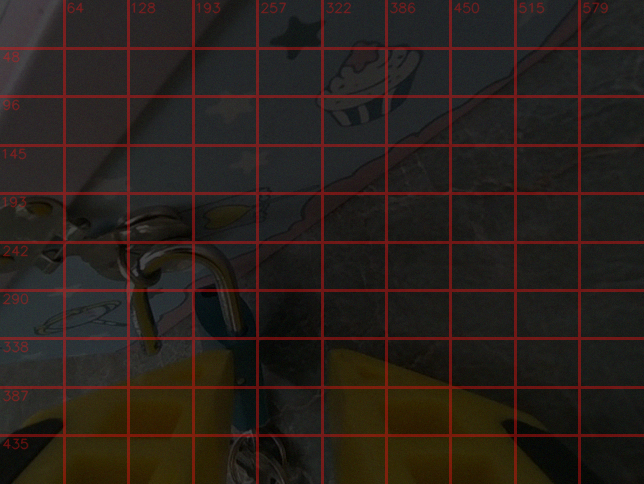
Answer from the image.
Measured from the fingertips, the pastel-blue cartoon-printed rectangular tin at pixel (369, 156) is 4.7 centimetres away.
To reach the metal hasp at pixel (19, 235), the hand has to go left.
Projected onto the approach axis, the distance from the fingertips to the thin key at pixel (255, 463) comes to 0.5 centimetres.
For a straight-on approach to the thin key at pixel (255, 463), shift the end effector 0.6 centimetres to the left and 3.8 centimetres down.
